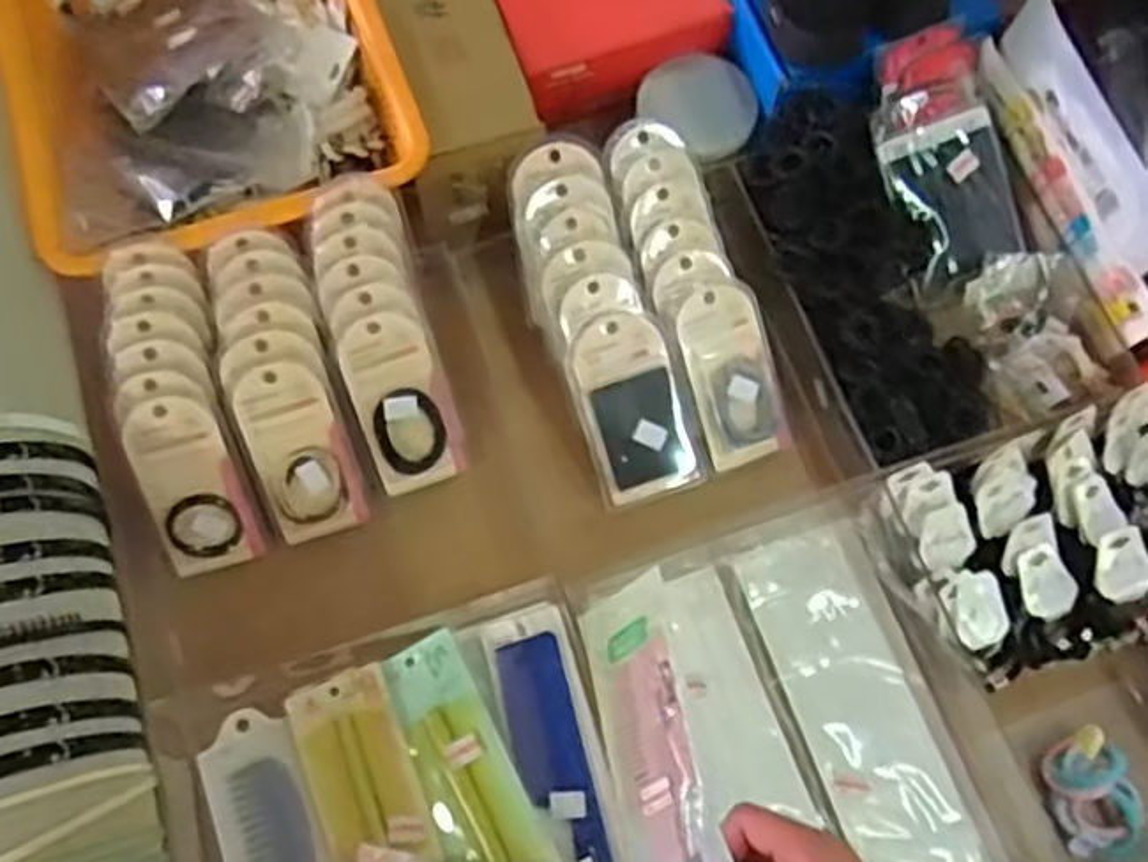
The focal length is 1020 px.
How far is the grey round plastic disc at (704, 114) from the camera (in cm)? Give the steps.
Endpoints: (650, 71), (747, 141)
True span ≈ 10.3 cm
Span in the image = √((747 - 650)² + (141 - 71)²) = 120 px
Depth = focal length × true span / span in the image = 1020 × 10.3 / 120 = 87.5 cm
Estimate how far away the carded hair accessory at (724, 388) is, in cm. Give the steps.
Endpoints: (705, 284), (757, 459)
True span ≈ 14.2 cm
Span in the image = √((757 - 705)² + (459 - 284)²) = 183 px
Depth = focal length × true span / span in the image = 1020 × 14.2 / 183 = 79.1 cm
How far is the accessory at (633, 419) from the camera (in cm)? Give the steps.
Endpoints: (601, 313), (658, 495)
True span ≈ 14.6 cm
Span in the image = √((658 - 601)² + (495 - 313)²) = 191 px
Depth = focal length × true span / span in the image = 1020 × 14.6 / 191 = 78.0 cm
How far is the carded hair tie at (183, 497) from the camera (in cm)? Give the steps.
Endpoints: (153, 397), (220, 569)
True span ≈ 13.2 cm
Span in the image = √((220 - 153)² + (569 - 397)²) = 185 px
Depth = focal length × true span / span in the image = 1020 × 13.2 / 185 = 72.8 cm
